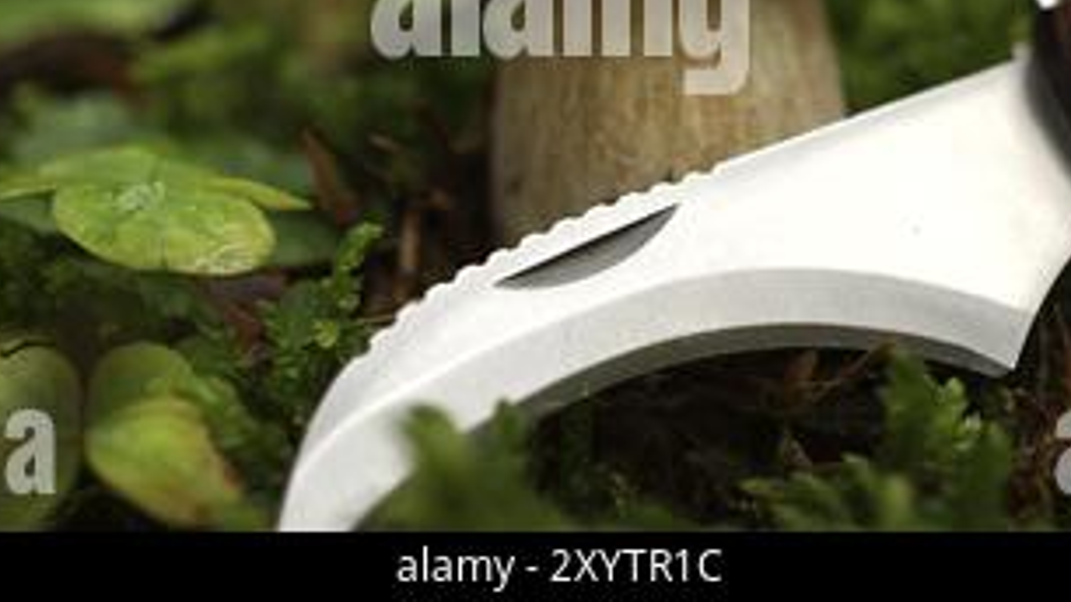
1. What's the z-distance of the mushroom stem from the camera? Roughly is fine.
244 mm
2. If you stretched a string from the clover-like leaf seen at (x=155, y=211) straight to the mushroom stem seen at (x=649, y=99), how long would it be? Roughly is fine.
57 mm
